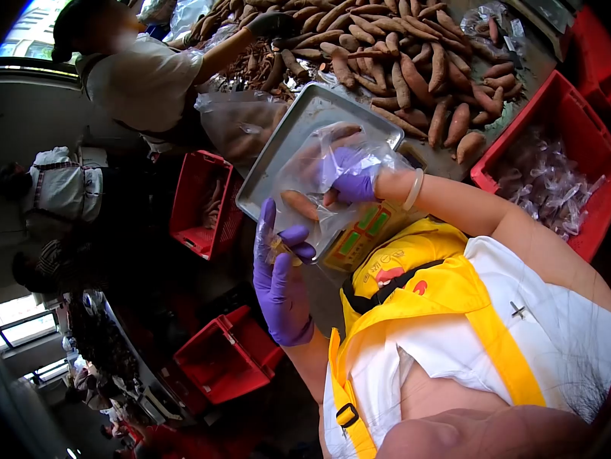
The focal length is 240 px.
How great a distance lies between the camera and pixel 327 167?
1.248ft

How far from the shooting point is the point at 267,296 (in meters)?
0.266

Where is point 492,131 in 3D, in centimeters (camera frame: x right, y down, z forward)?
(48.9, -25.7, 42.9)

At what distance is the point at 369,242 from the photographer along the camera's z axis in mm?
525

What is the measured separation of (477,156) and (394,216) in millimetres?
288

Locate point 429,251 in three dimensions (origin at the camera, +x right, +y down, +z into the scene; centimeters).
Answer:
(20.5, 3.6, 35.0)

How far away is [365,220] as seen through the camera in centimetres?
49.5

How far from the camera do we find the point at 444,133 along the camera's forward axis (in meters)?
0.470

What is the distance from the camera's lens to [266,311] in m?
0.273

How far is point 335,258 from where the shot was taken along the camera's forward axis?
526 millimetres

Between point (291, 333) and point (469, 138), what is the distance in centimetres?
54.1

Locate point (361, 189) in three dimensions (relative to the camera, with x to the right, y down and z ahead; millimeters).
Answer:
(88, -64, 359)

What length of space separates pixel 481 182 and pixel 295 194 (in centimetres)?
43.3

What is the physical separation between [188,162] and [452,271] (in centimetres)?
163.9

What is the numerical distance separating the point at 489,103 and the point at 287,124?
1.664 ft

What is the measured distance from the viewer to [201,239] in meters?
1.531

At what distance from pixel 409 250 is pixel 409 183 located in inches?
4.55

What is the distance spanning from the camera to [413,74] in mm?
411
